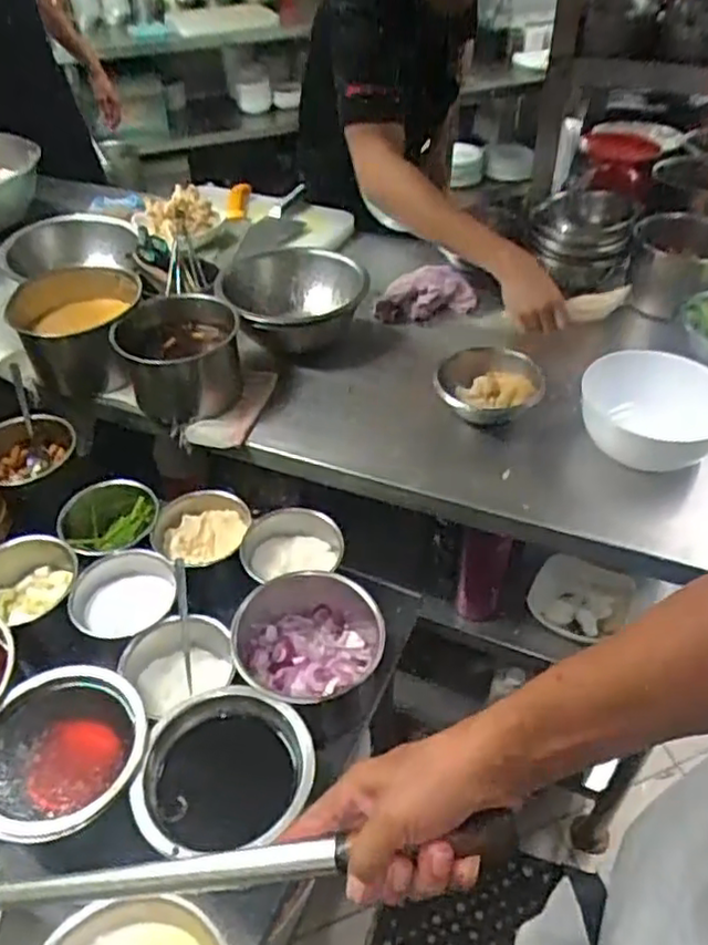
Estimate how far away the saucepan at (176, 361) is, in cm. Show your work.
Edge pixels: (174, 295), (174, 428)
Real size ≈ 19.6 cm
Size in the image = 428 − 295 = 133 px
Focal length ≈ 710 px
Distance = focal length × real size / size in the image = 710 × 19.6 / 133 = 104.6 cm
